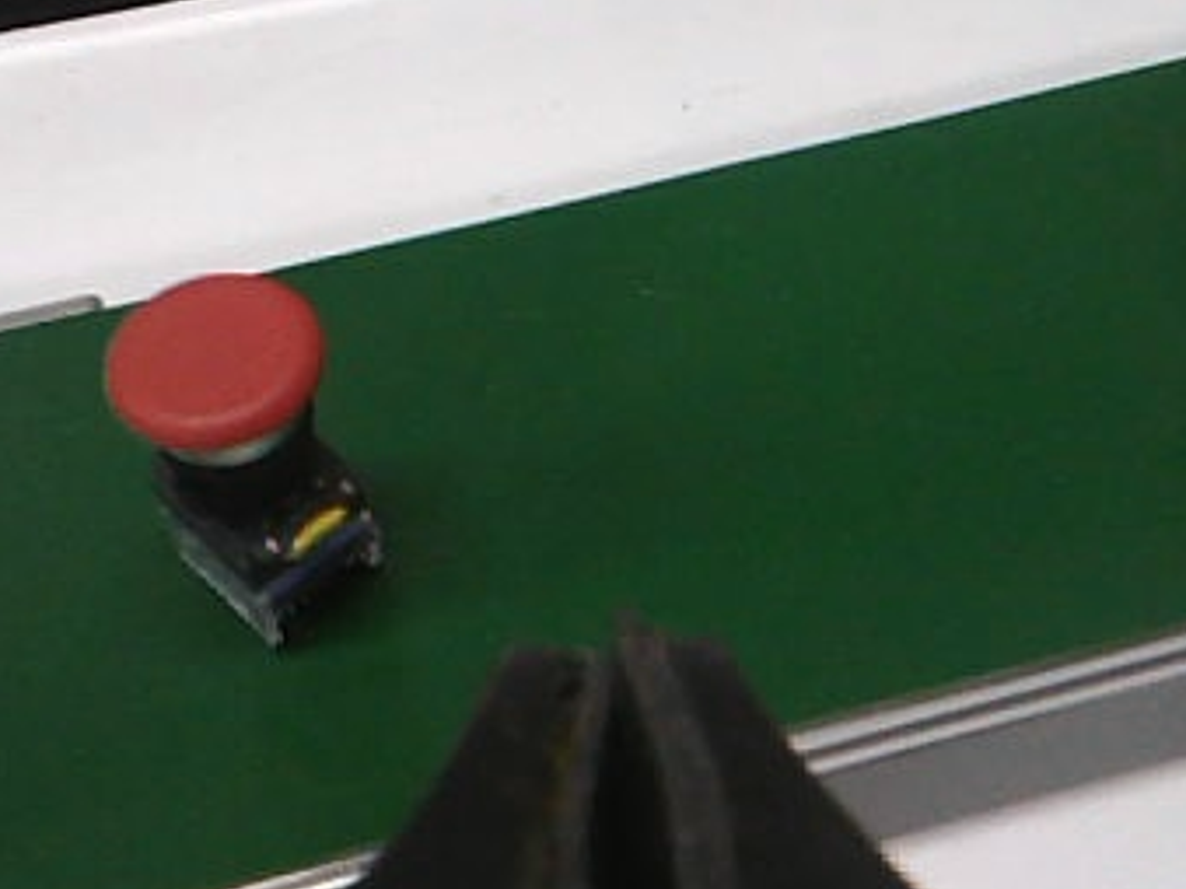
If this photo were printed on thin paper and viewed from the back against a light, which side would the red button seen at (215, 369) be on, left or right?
Right.
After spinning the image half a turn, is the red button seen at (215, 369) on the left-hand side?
No.
